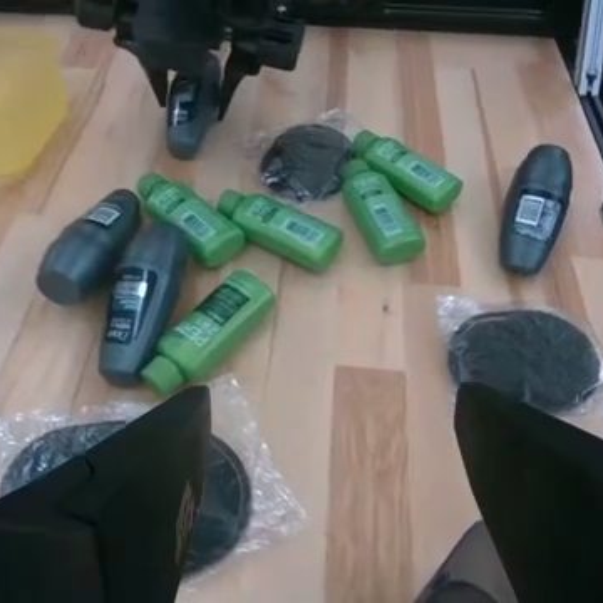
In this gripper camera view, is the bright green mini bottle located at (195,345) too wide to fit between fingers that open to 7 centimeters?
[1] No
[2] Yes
1
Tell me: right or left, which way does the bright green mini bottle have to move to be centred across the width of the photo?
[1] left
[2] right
2
